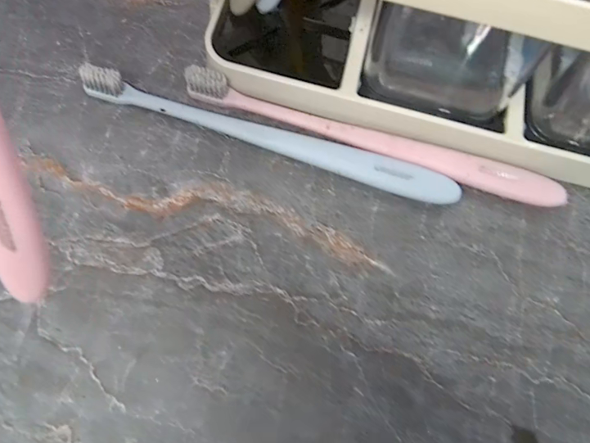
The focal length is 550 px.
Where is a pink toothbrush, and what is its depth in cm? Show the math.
Pixel: (516, 184)
Edges: (185, 78), (566, 200)
Size in pixels = sqrt((566 - 185)^2 + (200 - 78)^2) = 400 px
Physical size: about 18.4 cm
Distance from the camera = focal length * physical size / size in pixels = 550 * 18.4 / 400 = 25.3 cm
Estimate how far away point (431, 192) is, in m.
0.250
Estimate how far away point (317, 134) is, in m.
0.268
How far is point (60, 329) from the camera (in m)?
0.226
